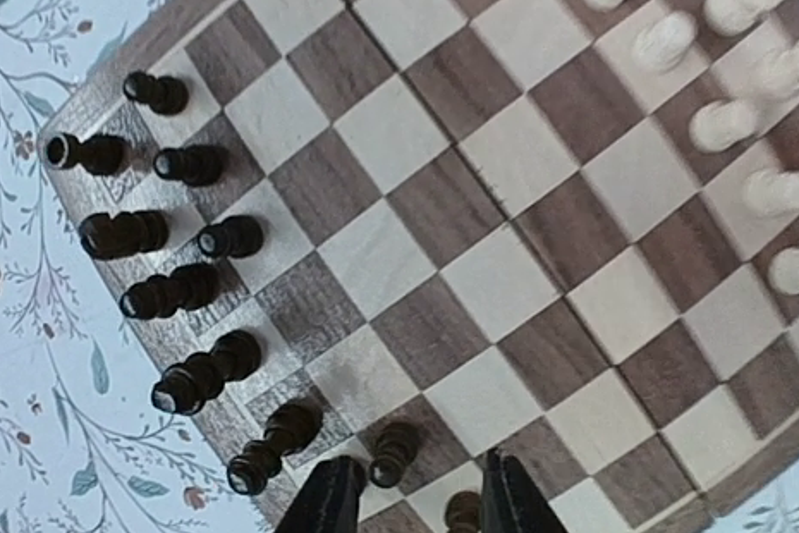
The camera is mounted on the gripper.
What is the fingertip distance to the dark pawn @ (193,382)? roughly 0.090 m
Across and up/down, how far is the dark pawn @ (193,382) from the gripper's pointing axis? left by 0.064 m, down by 0.032 m
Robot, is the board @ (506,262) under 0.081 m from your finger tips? no
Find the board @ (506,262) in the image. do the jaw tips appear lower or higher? lower
